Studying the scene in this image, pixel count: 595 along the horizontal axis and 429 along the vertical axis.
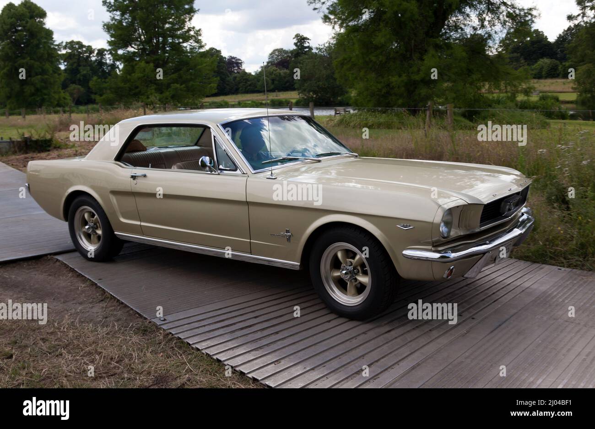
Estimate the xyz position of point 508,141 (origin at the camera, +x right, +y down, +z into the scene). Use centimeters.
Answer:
(321, -111, 810)

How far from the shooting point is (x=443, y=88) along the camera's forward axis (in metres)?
29.2

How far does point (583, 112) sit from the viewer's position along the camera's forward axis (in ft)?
27.1

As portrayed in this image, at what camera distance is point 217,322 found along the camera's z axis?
13.0 feet

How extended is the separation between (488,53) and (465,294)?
29.6 meters

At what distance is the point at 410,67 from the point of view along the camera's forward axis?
98.6 feet

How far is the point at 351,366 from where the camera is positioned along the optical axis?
10.7ft

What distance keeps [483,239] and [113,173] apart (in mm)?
3487

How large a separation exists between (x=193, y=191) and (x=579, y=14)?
45.2m

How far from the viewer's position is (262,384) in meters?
3.08

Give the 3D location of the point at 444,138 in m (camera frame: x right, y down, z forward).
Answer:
(2.51, -1.30, 9.08)

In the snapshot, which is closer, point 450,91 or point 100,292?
point 100,292

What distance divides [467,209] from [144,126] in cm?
331

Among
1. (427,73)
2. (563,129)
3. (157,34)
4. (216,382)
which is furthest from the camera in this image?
(157,34)

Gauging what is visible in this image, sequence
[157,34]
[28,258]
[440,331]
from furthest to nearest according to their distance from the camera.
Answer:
1. [157,34]
2. [28,258]
3. [440,331]

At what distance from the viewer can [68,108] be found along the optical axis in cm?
2527

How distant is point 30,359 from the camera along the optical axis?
11.5 feet

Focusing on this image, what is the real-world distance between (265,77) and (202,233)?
1.44 m

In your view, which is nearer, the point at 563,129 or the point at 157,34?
the point at 563,129

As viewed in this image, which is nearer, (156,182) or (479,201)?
(479,201)

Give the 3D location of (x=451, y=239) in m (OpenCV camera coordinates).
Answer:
(1.04, 0.17, 3.57)

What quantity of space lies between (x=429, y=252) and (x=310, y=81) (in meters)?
47.9

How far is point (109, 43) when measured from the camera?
1650 inches
